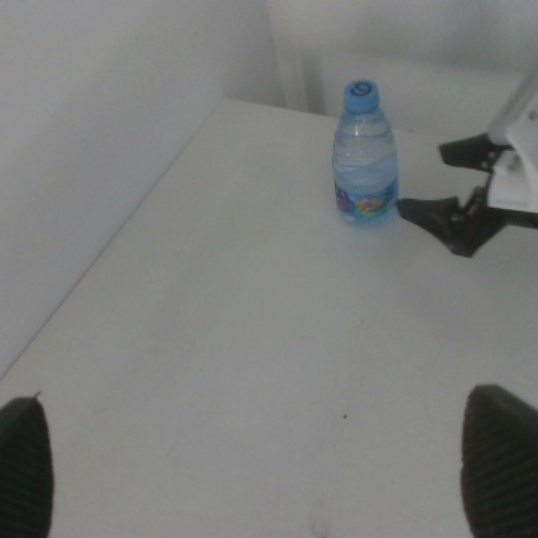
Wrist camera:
<question>In the real world, how wide is the bottle, in cm? Answer in JSON.</question>
<answer>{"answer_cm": 5.7}</answer>
<question>Give the depth of the bottle relative to the camera. Give it in cm. Answer in JSON.</question>
<answer>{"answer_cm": 62.3}</answer>
